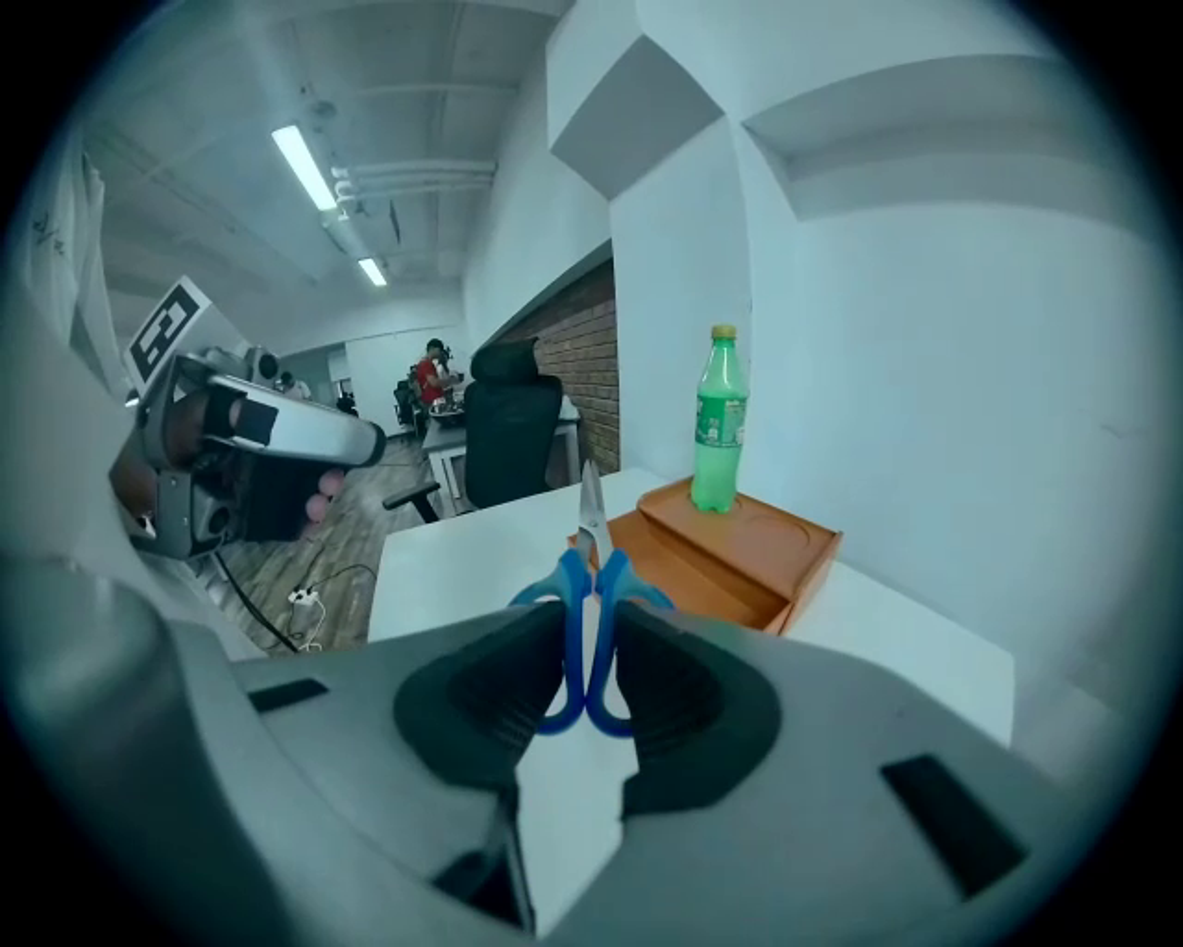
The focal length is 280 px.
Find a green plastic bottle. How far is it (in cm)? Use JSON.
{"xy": [725, 385], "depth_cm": 29.9}
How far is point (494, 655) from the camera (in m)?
0.062
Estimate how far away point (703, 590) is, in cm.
31.4
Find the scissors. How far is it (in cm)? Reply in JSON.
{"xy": [618, 583], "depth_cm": 11.6}
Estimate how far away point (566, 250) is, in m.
0.937
